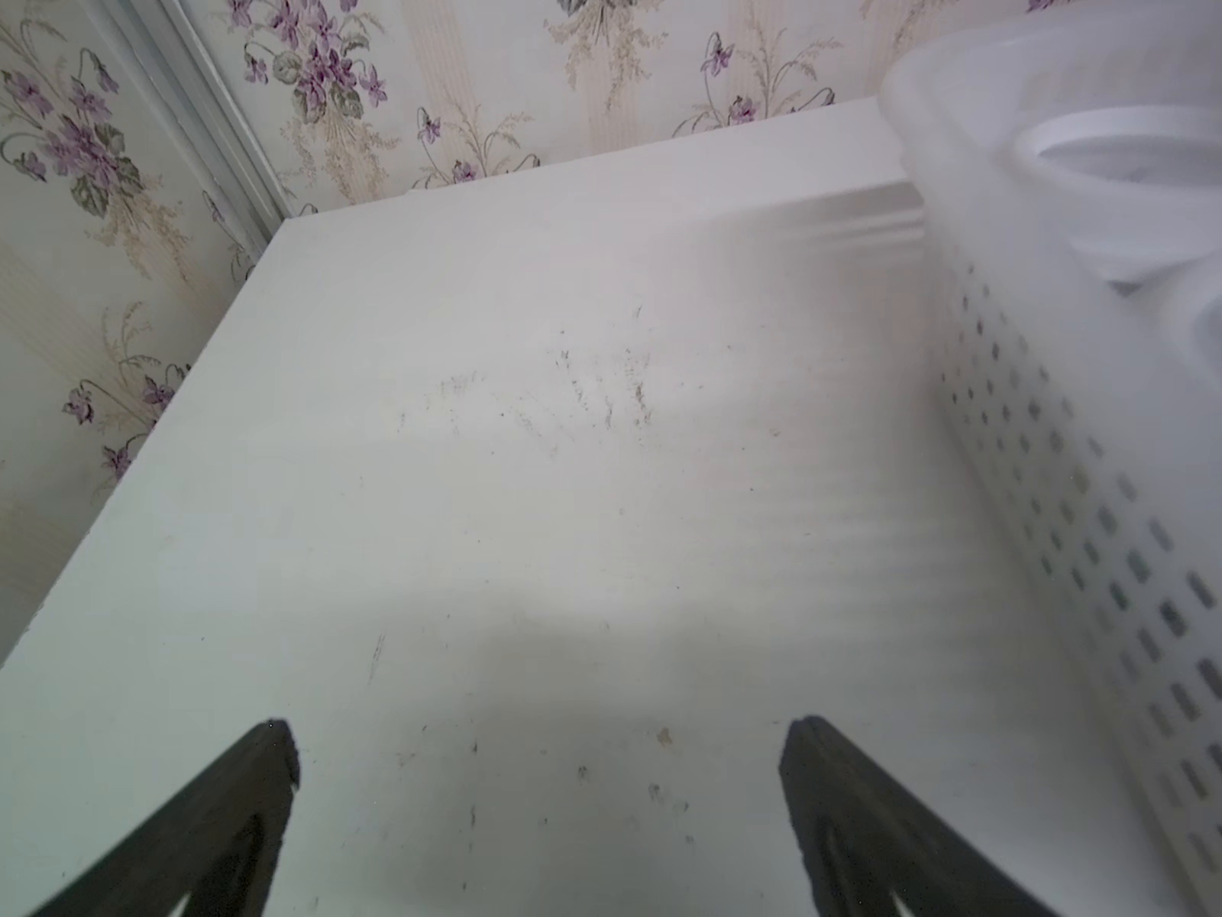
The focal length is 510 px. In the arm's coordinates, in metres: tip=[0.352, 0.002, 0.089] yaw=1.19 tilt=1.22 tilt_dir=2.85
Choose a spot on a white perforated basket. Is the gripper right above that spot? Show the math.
White perforated basket: at (1127, 472)
Going straight down, the gripper lands at: (598, 820)
Offset right in the picture ≈ 0.098 m
Offset up in the picture ≈ 0.024 m
Picture right, in the arm's axes = (cos(yaw), sin(yaw)) = (cos(1.19), sin(1.19)) = (0.372, 0.928)
Picture up, in the arm's axes = (-sin(yaw), cos(yaw)) = (-0.928, 0.372)
Move = offset right × picture right + offset up × picture up = 0.098 × (0.372, 0.928) + 0.024 × (-0.928, 0.372) = (0.014, 0.100) m
Goal = tip + move = (0.352, 0.002) + (0.014, 0.100) = (0.366, 0.102) m
Distance to move = √(0.014² + 0.100²) = 0.101 m
Lined up (within 0.02 m)? 0.101 ≥ 0.02, so no
